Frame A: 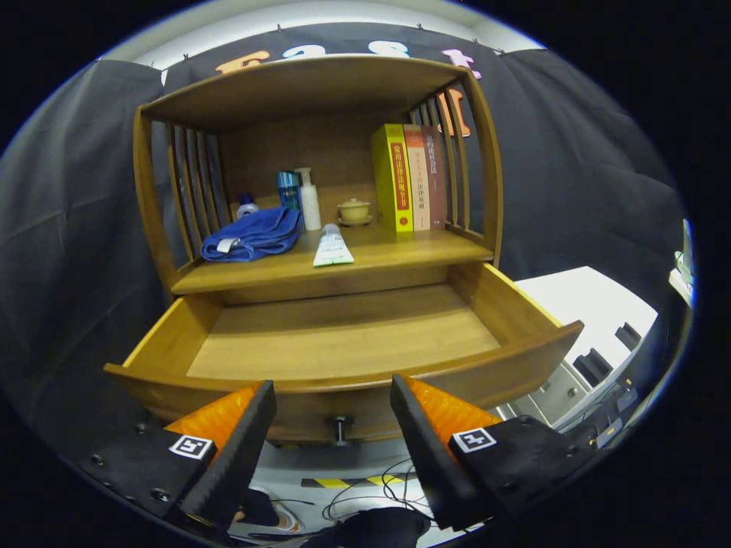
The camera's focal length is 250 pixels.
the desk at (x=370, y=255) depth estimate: 40.3 cm
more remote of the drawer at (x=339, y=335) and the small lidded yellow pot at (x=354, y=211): the small lidded yellow pot
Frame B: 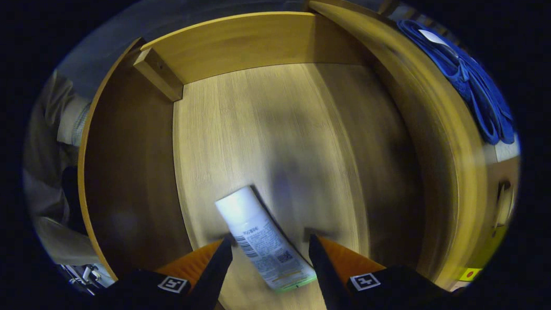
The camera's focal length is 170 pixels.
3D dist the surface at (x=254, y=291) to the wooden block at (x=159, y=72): 31.1 cm
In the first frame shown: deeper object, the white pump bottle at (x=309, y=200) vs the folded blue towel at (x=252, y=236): the white pump bottle
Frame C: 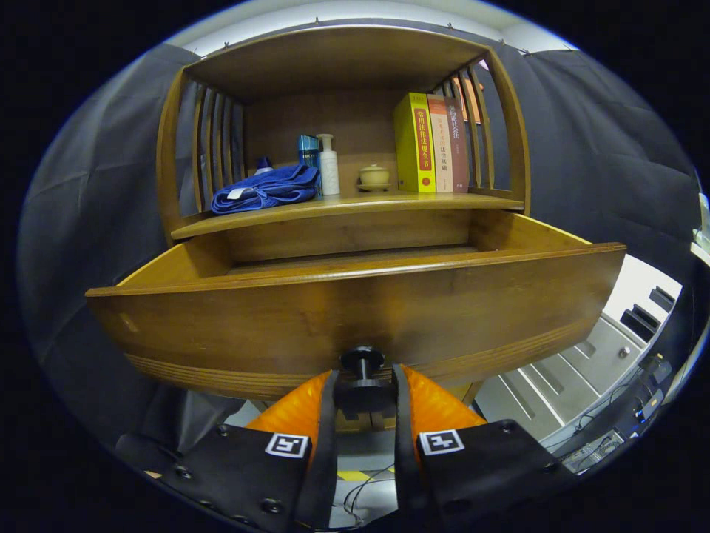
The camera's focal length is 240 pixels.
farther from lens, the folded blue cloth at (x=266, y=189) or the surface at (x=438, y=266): the folded blue cloth at (x=266, y=189)
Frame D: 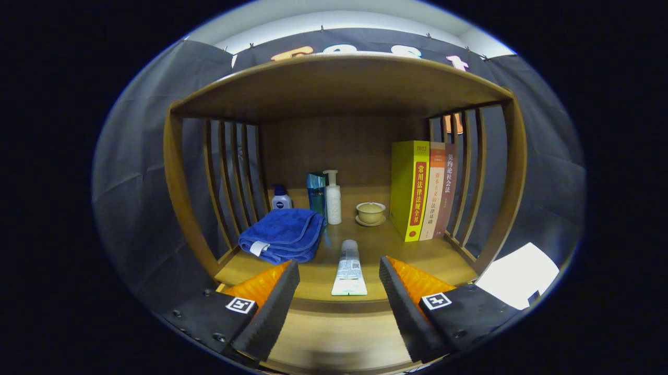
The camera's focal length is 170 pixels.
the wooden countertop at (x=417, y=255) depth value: 33.9 cm
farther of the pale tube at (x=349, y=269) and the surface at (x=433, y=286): the pale tube at (x=349, y=269)
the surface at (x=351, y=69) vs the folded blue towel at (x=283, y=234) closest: the surface at (x=351, y=69)
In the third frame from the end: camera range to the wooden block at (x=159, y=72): 13.9 cm
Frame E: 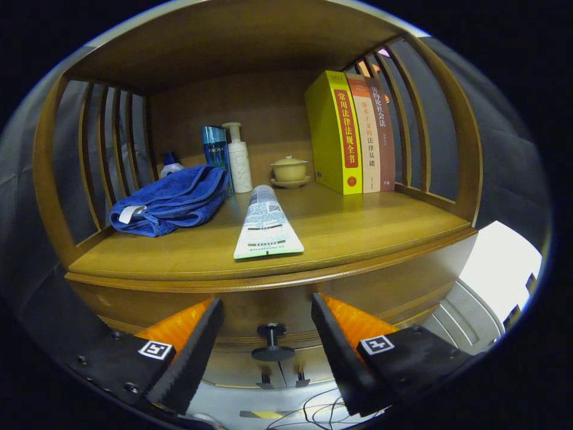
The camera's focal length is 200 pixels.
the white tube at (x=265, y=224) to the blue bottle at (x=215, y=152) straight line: 27.9 cm
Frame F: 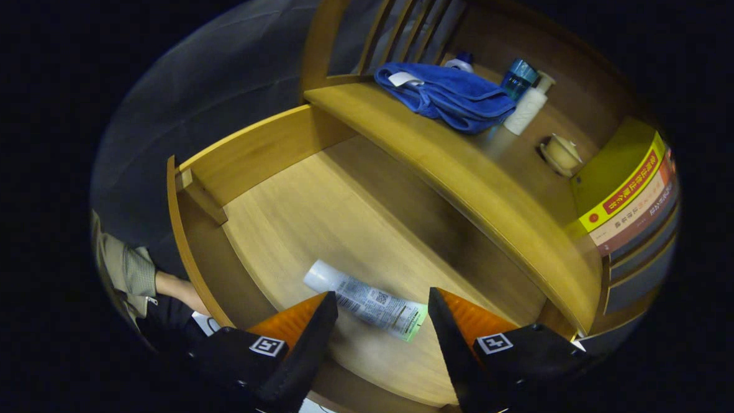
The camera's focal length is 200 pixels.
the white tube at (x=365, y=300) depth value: 20.0 cm
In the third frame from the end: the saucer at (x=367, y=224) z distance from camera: 48.7 cm
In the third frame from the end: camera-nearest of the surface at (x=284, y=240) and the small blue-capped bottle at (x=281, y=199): the surface at (x=284, y=240)
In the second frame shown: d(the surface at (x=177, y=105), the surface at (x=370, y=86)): 27.2 cm
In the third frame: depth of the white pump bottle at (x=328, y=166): 55.8 cm
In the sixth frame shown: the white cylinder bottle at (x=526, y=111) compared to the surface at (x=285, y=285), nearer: the surface at (x=285, y=285)
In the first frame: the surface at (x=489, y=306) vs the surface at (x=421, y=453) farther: the surface at (x=489, y=306)
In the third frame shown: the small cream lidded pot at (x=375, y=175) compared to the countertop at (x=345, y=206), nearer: the countertop
